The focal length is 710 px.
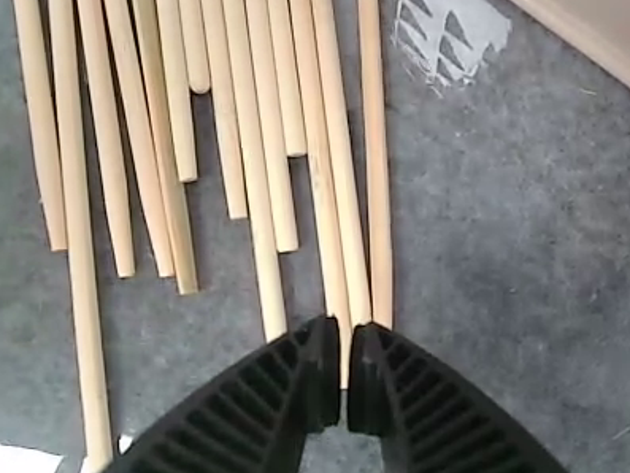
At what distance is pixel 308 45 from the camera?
0.621 ft

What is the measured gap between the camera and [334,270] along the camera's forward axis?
0.604ft

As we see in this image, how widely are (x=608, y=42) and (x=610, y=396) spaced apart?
9.4cm

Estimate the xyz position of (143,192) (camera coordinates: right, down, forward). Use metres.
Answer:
(-0.043, -0.011, 0.187)

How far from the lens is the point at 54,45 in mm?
191

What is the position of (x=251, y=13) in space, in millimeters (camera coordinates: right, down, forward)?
(-16, -59, 191)

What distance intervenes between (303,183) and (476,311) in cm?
5.7

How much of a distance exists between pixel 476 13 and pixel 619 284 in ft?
0.276

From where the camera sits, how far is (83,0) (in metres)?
0.192

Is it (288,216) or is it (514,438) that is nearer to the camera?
(514,438)

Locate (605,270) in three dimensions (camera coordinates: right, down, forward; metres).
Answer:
(0.078, 0.009, 0.185)

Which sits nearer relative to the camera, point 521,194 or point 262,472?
point 262,472

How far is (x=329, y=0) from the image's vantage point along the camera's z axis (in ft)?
0.626

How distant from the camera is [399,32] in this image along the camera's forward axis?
19.4cm

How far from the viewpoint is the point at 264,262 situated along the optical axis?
0.185 metres

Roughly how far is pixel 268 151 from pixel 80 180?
0.155 feet

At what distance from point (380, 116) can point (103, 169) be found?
0.234 ft

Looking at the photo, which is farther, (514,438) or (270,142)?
(270,142)

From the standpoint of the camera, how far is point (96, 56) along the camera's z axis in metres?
0.191

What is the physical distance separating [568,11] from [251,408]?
5.37 inches

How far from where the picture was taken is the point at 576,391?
18.2 cm
